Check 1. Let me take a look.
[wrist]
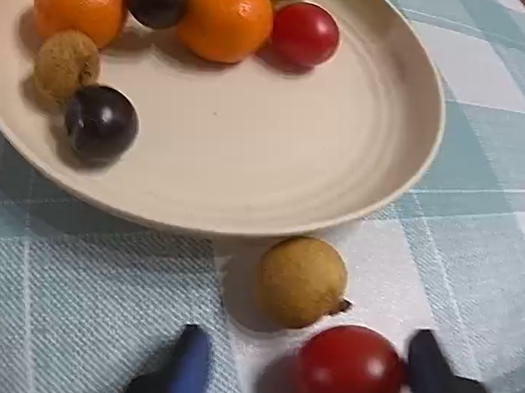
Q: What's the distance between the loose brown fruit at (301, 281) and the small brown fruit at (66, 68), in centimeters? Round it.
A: 10 centimetres
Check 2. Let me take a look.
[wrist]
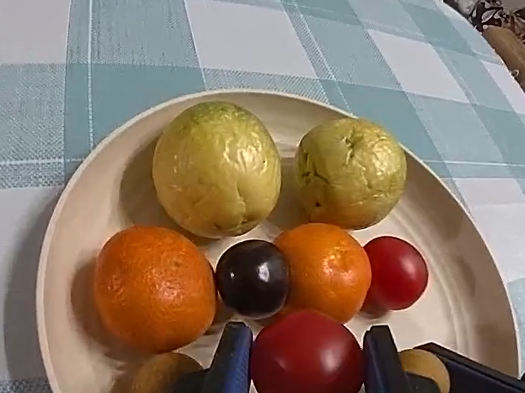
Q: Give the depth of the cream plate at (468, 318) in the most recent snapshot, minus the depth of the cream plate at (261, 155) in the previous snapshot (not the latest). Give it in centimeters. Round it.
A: 4 centimetres
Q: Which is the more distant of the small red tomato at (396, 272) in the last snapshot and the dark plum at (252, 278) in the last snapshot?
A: The small red tomato
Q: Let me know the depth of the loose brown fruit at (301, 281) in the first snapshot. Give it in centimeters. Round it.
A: 12 centimetres
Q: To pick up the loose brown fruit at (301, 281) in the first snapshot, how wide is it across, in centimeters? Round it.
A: 3 centimetres
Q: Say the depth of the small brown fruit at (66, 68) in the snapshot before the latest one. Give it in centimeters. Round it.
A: 13 centimetres
